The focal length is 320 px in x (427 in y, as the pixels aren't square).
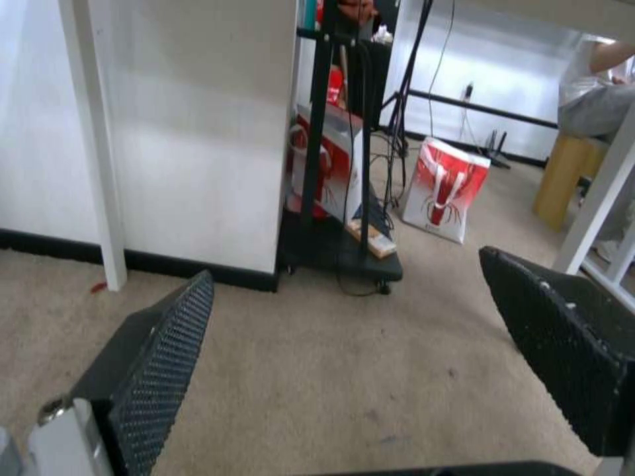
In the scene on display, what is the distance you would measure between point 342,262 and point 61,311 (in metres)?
0.771

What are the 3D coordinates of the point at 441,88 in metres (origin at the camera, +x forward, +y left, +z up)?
(2.772, -1.075, 1.018)

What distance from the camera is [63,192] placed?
2.838ft

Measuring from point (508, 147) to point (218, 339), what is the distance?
10.098ft

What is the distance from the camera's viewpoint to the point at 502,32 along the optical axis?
261.7 centimetres

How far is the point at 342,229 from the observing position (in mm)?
1200

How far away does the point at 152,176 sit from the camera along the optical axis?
85.5cm

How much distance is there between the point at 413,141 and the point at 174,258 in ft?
8.089

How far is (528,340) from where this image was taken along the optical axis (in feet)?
0.300

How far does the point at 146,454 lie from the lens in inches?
3.08

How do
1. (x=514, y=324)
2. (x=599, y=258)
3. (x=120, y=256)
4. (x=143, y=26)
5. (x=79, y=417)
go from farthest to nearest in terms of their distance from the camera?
(x=599, y=258), (x=120, y=256), (x=143, y=26), (x=514, y=324), (x=79, y=417)

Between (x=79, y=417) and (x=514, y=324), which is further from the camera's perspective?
(x=514, y=324)

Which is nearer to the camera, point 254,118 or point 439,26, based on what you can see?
point 254,118

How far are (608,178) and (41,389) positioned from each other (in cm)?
131.7

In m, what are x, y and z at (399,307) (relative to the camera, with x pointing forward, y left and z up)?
(1.052, -0.268, -0.154)

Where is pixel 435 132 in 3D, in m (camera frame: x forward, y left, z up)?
(2.899, -1.067, 0.765)

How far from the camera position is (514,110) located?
2.852m

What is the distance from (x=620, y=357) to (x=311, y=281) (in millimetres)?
1013

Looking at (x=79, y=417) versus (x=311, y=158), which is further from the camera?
(x=311, y=158)

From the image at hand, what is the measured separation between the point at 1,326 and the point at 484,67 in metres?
3.194

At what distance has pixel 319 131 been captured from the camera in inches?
37.07

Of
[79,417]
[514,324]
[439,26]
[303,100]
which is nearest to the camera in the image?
[79,417]

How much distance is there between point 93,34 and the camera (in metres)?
0.730
